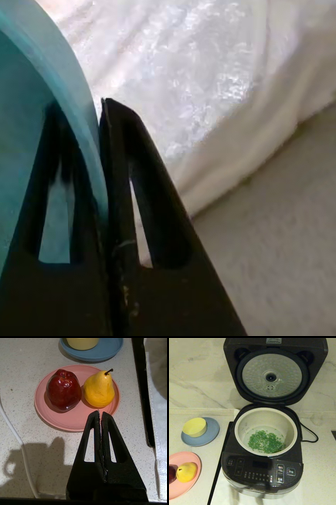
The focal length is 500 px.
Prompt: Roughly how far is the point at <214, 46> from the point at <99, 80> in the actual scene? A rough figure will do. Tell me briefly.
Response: Estimated: 0.10 metres.

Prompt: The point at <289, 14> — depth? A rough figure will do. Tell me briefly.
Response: 0.41 metres.

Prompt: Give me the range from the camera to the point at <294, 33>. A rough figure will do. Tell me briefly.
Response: Maybe 0.42 metres.

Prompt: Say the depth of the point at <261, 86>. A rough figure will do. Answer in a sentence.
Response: It's roughly 0.43 metres from the lens.

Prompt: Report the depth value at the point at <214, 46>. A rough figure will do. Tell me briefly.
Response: Somewhere near 0.41 metres.

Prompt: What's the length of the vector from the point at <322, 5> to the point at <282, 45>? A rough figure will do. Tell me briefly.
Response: Around 0.04 metres, point to point.

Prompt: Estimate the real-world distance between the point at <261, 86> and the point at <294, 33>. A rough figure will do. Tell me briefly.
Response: Straight line: 0.05 metres.

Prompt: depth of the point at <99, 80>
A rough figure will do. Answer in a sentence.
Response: The depth is 0.41 metres.

